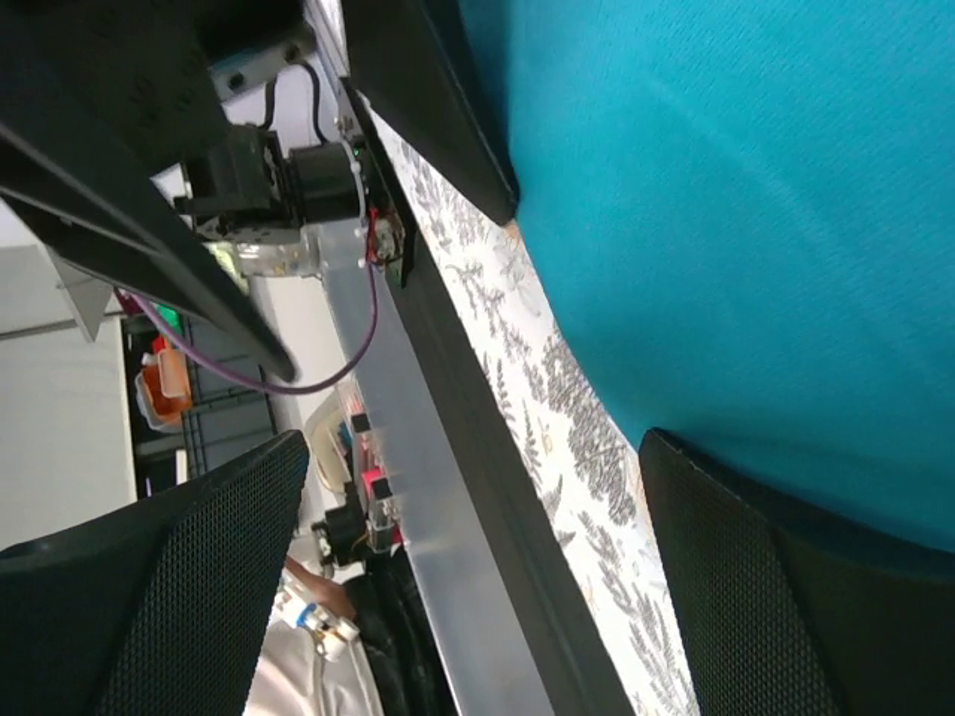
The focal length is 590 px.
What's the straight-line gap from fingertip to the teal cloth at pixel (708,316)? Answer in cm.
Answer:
6.3
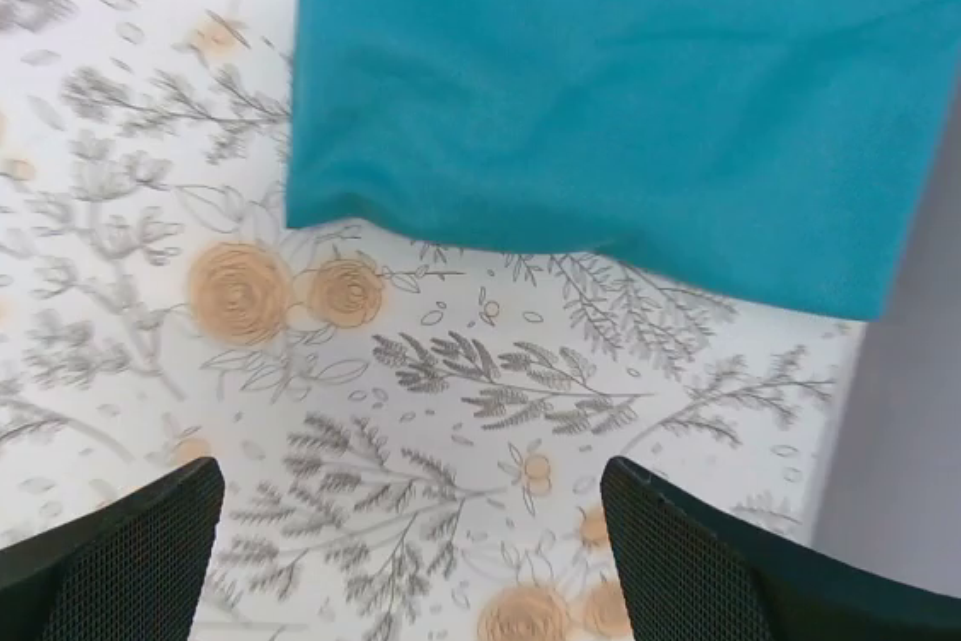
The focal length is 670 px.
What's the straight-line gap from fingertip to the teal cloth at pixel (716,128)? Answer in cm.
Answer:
17.3
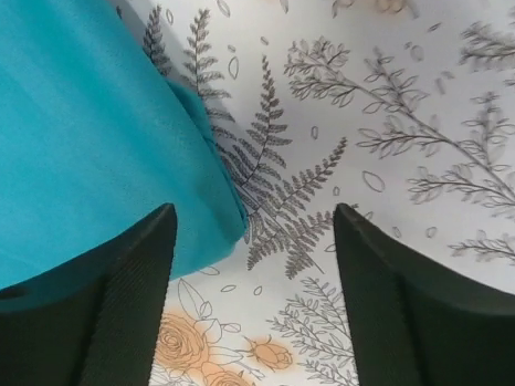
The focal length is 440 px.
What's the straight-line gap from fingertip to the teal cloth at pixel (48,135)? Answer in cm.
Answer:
9.6
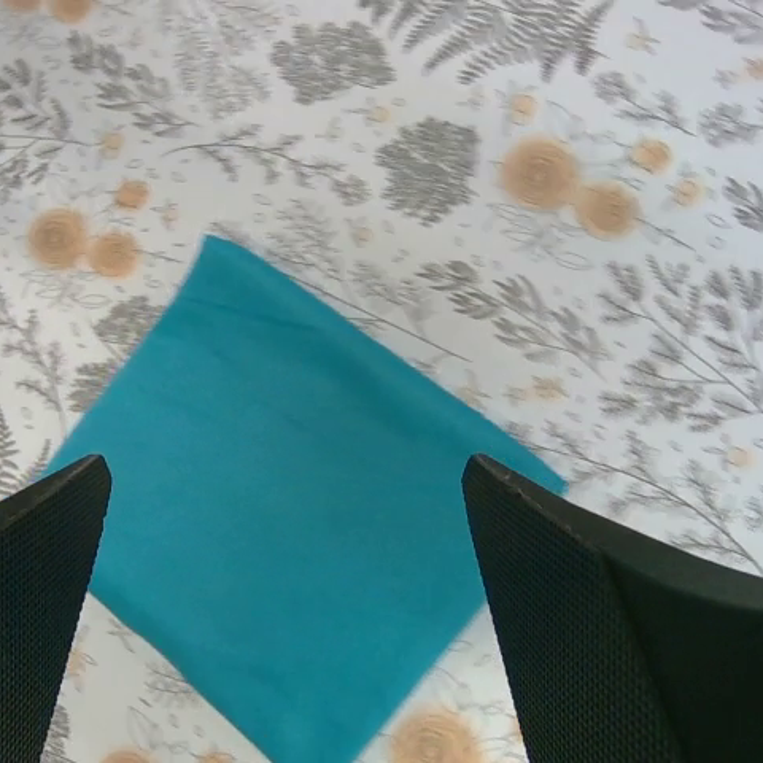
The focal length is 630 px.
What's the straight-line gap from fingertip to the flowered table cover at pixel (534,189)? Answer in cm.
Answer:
26.7
